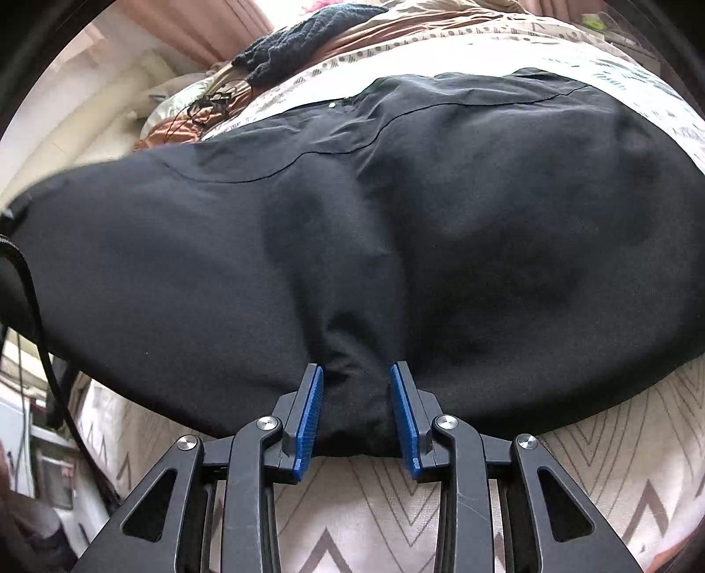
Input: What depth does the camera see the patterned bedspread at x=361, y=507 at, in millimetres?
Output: Its depth is about 99 mm.
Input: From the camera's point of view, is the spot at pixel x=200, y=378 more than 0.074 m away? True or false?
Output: true
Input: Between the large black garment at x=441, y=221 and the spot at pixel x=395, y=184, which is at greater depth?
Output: That's the spot at pixel x=395, y=184.
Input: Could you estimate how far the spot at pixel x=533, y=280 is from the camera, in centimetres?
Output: The camera is 10.6 cm from the spot at pixel x=533, y=280.
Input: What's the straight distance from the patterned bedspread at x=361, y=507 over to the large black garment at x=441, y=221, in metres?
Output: Best guess: 0.147 m.
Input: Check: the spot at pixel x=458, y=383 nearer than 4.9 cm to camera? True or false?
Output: false
